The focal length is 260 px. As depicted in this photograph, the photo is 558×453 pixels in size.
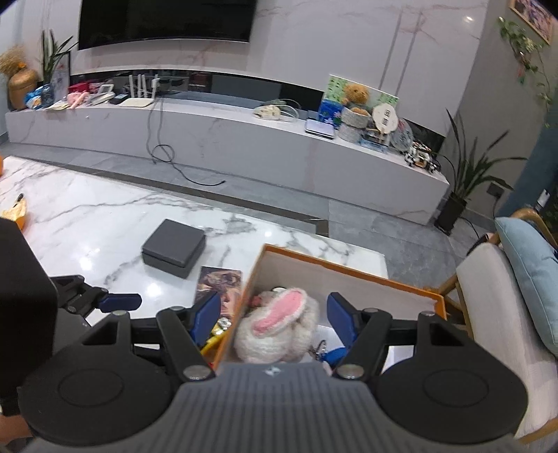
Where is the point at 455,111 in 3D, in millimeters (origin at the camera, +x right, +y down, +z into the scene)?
(1024, -715, 1099)

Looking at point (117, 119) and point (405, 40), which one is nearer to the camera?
point (405, 40)

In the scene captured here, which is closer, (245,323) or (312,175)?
(245,323)

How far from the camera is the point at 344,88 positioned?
1156mm

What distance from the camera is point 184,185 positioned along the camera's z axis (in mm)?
1212

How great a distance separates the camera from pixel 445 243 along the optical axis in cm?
127.5

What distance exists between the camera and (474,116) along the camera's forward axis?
1.070 m

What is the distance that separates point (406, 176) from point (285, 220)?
26.06 inches

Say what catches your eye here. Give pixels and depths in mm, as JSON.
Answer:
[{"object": "bunny-eared plush", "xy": [279, 324], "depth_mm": 211}, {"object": "bin", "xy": [349, 275], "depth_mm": 261}]

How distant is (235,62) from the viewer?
1.171m

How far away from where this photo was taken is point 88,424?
0.104 feet

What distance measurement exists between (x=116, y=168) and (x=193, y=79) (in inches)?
26.72

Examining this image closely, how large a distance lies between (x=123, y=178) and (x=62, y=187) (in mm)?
826

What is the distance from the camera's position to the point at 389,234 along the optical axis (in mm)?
1220

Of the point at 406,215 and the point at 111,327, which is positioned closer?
the point at 111,327

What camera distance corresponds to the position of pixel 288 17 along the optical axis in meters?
0.968

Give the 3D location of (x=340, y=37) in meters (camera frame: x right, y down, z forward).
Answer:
(0.329, -1.002, 1.001)

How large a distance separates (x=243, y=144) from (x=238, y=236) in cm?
91.4
